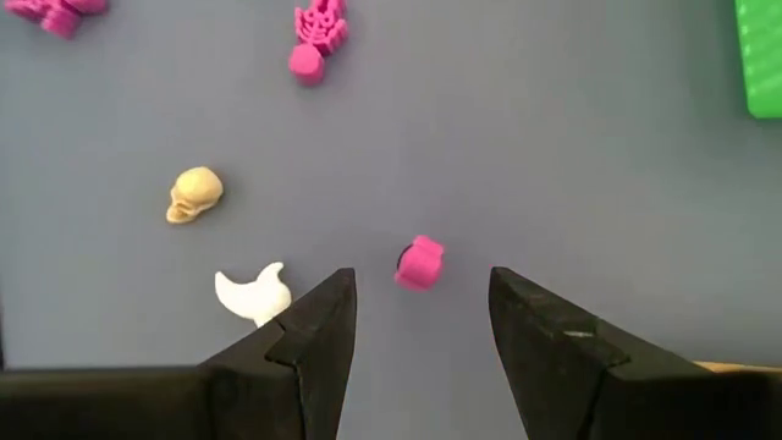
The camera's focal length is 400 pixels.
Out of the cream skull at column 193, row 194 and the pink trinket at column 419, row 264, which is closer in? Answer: pink trinket
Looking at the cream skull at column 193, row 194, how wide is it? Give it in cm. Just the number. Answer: 1.6
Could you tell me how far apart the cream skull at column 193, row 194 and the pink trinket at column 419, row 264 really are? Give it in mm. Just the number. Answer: 87
